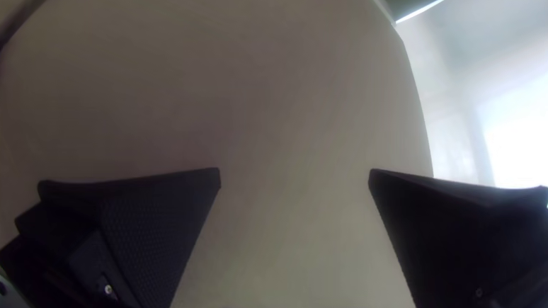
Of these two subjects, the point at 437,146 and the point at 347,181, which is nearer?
the point at 347,181

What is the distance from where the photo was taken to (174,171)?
0.381 ft

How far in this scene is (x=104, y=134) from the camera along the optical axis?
9.5cm

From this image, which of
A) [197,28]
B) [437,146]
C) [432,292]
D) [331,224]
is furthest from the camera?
[437,146]

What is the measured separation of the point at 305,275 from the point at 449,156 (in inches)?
30.48

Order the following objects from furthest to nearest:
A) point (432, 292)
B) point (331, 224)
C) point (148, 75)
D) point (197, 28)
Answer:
1. point (331, 224)
2. point (197, 28)
3. point (148, 75)
4. point (432, 292)

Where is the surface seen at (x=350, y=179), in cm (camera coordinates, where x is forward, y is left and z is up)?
(20.6, -6.6, -2.4)

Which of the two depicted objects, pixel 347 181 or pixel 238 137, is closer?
pixel 238 137

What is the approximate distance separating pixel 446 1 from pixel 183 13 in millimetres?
1346

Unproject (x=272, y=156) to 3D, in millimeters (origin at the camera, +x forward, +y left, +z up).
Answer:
(160, 1, -1)

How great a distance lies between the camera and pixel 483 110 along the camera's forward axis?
1.988 feet

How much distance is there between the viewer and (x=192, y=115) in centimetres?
12.8

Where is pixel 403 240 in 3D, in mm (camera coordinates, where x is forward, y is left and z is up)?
(78, -46, -34)

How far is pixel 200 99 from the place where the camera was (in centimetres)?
13.3

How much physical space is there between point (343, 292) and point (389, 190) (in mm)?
126

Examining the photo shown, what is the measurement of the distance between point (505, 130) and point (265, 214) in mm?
849

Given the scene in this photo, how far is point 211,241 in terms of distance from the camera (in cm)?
12.0

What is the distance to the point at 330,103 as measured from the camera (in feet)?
0.672

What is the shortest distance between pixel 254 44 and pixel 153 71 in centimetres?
8.2

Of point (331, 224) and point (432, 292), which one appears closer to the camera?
point (432, 292)

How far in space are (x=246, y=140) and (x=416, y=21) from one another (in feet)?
4.200

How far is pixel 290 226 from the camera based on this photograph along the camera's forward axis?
15.7 cm

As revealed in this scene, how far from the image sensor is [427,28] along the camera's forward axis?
886mm
